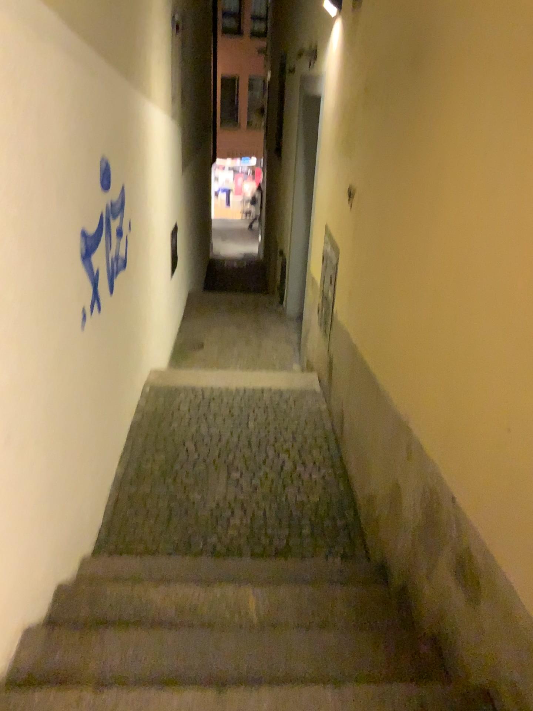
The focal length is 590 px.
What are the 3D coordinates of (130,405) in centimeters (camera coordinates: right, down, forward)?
(-90, 39, 395)

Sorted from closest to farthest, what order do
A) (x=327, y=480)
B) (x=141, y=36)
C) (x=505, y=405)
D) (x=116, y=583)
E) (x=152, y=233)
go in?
(x=505, y=405)
(x=116, y=583)
(x=327, y=480)
(x=141, y=36)
(x=152, y=233)

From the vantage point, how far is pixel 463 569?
1.68 meters

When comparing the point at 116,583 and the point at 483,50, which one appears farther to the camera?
the point at 116,583

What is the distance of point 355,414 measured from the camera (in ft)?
10.9

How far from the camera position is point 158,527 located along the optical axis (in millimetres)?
2859

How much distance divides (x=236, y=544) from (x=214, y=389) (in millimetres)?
1809

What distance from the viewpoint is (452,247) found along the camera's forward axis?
1.85 metres

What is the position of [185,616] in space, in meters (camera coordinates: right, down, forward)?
(-0.25, 0.86, 1.89)

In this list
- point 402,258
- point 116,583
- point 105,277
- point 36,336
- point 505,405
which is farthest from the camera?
point 105,277

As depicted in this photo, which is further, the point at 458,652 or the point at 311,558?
the point at 311,558

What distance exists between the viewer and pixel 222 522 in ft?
9.71

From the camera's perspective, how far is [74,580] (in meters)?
2.19

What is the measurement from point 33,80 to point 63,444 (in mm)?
1193

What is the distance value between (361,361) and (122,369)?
1.38m

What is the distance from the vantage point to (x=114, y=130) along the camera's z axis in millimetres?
2969

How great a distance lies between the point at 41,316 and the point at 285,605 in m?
1.25

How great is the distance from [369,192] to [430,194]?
3.66 feet

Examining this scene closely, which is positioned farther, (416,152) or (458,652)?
(416,152)

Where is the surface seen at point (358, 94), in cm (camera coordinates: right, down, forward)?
(58, -157, 368)

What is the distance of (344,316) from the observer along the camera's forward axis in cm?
382

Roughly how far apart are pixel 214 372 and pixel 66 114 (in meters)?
2.90

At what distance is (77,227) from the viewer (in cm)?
228
